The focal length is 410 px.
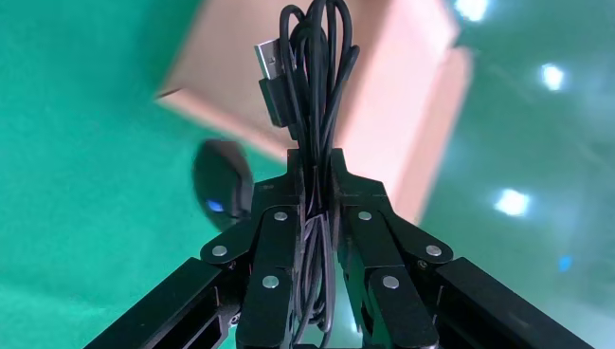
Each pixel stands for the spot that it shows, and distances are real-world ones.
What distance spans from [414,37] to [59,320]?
46.6cm

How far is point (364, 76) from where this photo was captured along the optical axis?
0.441m

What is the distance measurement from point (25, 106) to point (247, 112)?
19.1 centimetres

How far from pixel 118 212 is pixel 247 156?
0.133 meters

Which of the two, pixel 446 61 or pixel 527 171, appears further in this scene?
pixel 527 171

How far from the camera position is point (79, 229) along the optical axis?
34.4 centimetres

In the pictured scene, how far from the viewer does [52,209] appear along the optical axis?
331 mm

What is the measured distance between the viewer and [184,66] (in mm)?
374

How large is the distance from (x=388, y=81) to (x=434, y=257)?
40.3 centimetres

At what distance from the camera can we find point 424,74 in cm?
52.7

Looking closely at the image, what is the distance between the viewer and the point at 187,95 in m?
0.376

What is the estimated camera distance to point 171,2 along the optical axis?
363 mm

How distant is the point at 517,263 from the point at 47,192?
0.716 metres

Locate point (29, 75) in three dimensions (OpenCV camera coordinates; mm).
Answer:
(-218, -78, 312)

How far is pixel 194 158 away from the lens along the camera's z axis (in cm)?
39.1

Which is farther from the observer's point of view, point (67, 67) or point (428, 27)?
point (428, 27)

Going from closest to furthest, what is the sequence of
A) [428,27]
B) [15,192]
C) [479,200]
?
[15,192], [428,27], [479,200]

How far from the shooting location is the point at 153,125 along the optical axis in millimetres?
368

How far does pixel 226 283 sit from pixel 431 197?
52.6cm

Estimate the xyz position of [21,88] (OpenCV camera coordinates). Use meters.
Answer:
(-0.224, -0.067, 0.310)

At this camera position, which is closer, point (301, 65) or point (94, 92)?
point (301, 65)

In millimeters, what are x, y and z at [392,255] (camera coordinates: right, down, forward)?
(20, 19, 98)

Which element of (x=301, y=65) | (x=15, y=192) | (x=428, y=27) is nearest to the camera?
(x=301, y=65)
